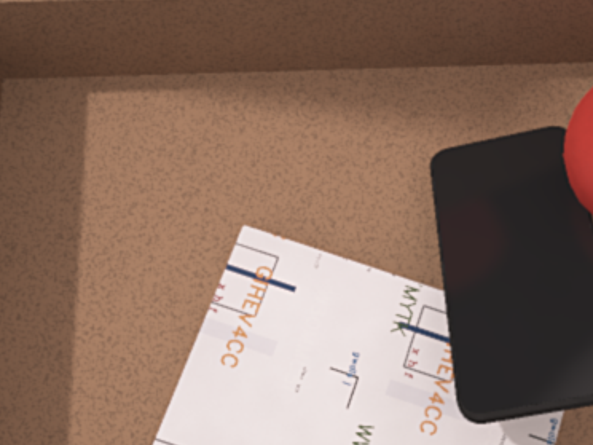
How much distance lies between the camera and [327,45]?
448 mm

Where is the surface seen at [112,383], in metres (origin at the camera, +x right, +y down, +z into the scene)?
(-0.086, 0.077, 0.428)

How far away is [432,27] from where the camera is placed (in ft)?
1.414

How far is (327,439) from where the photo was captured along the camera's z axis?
1.288 feet

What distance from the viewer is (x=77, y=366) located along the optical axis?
432mm

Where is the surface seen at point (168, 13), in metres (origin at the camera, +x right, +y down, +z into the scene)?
(-0.059, -0.098, 0.421)

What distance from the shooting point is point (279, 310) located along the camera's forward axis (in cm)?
41.3

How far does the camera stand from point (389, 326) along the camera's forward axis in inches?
16.00

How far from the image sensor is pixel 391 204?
0.446 m

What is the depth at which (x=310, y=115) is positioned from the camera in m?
0.465

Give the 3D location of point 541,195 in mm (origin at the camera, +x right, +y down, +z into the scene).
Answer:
(118, -13, 407)

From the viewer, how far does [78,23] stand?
43.0 cm
